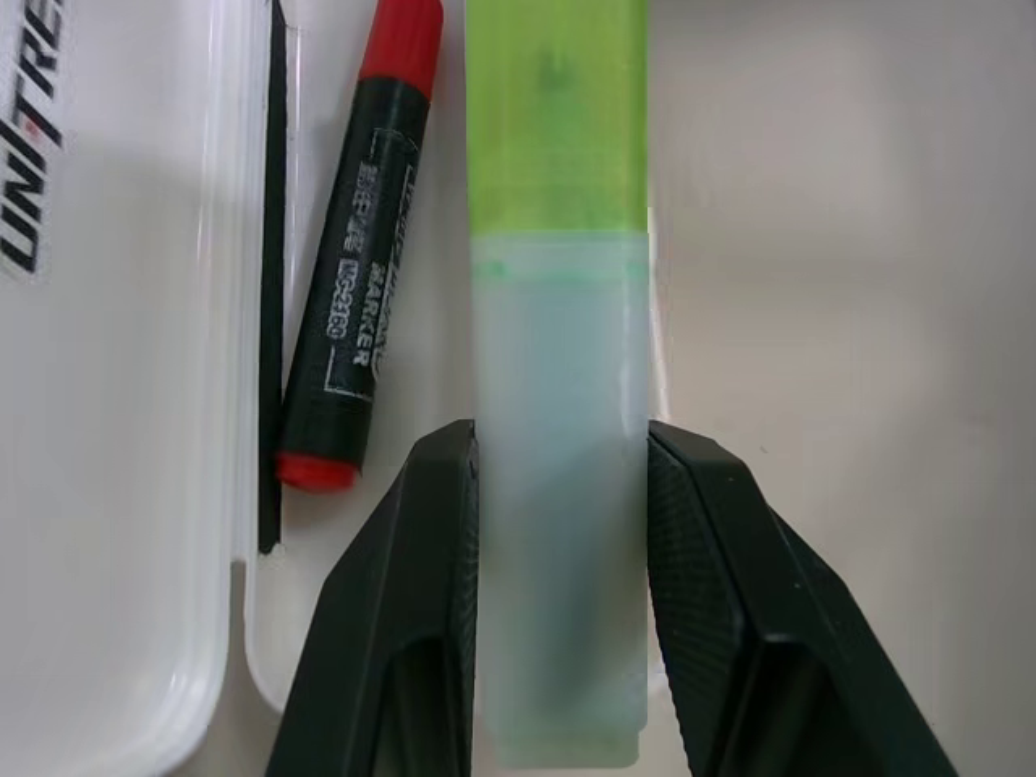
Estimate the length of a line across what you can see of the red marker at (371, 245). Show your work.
Actual size ~ 1.7 cm
Endpoints: (322, 235), (400, 251)
Size in pixels = sqrt((400 - 322)**2 + (251 - 235)**2) = 80 px
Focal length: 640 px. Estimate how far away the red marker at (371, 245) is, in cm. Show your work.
Depth = focal length * actual size / size in pixels = 640 * 1.7 / 80 = 13.6 cm
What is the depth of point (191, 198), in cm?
11.8
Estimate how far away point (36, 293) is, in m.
0.095
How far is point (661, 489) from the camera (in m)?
0.083
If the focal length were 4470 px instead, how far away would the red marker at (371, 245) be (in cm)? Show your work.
Depth = focal length * actual size / size in pixels = 4470 * 1.7 / 80 = 95.0 cm
